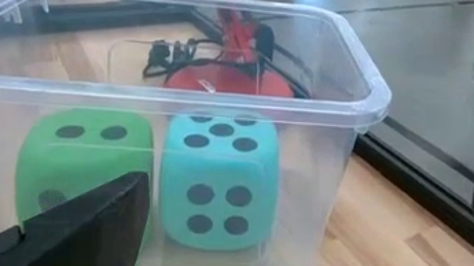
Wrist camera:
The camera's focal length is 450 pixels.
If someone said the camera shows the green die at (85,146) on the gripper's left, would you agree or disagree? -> Agree.
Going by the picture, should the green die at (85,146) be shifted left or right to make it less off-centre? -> Right.
